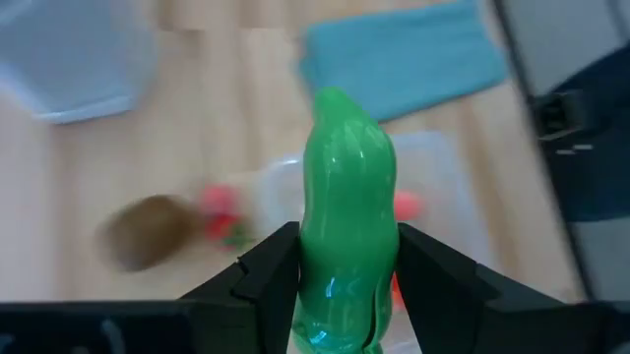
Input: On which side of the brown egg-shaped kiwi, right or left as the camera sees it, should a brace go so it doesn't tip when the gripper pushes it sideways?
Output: left
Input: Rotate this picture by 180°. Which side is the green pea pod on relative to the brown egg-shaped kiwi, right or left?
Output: left
